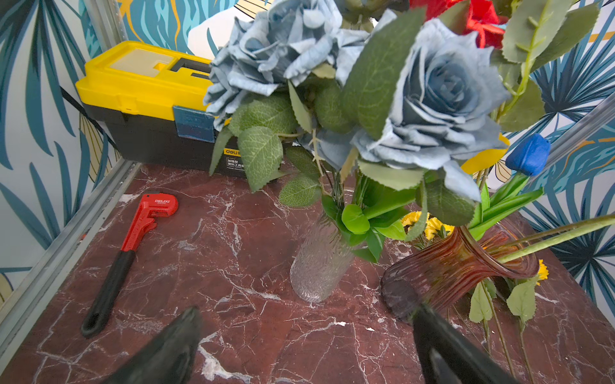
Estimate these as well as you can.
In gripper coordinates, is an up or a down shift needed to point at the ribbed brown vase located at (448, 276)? Down.
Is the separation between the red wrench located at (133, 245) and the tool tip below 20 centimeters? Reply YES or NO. NO.
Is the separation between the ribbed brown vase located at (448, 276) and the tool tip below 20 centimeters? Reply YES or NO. NO.
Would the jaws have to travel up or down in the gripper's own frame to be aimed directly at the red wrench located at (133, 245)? Down.
